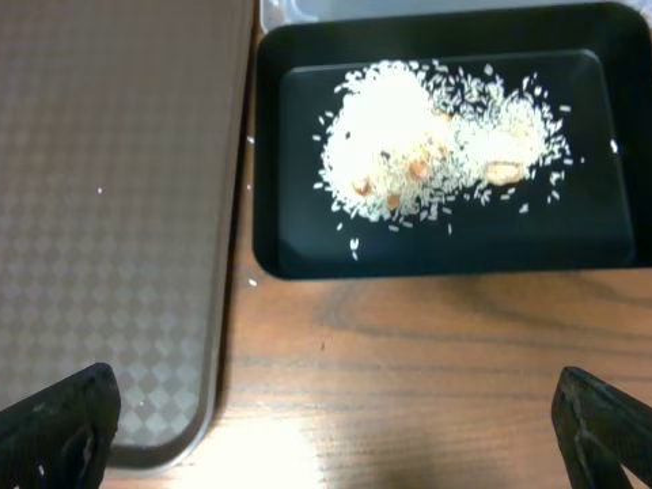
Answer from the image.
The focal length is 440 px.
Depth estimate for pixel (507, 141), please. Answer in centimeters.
32.0 centimetres.
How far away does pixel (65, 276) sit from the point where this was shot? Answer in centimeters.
32.9 centimetres.
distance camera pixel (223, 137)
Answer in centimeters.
34.2 centimetres.
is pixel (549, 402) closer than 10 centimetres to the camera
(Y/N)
N.
